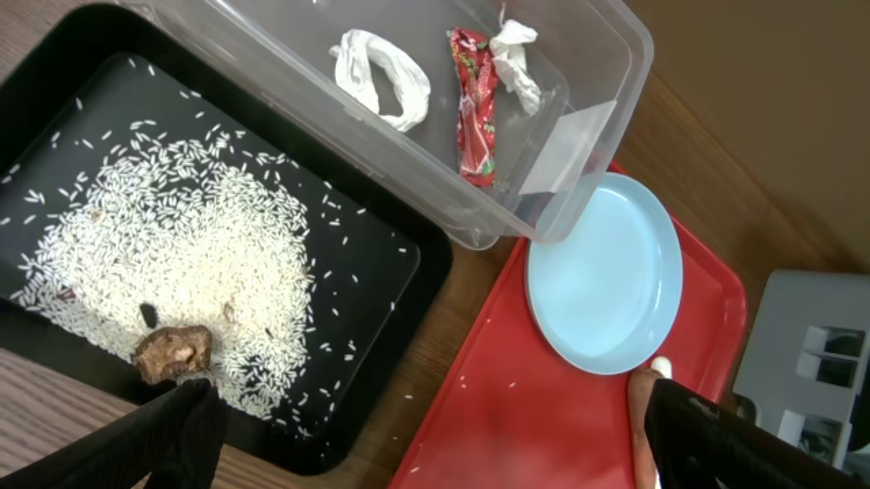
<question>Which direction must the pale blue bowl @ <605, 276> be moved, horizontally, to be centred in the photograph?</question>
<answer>left</answer>
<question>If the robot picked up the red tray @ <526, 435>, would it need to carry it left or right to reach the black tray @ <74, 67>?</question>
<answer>left</answer>
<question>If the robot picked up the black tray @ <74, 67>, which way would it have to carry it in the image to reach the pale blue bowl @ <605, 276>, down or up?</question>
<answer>down</answer>
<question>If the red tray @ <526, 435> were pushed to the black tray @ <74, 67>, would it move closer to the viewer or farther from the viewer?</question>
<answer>closer</answer>
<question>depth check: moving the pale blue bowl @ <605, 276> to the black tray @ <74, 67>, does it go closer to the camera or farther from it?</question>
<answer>closer</answer>
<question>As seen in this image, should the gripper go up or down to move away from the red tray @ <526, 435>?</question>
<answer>up</answer>
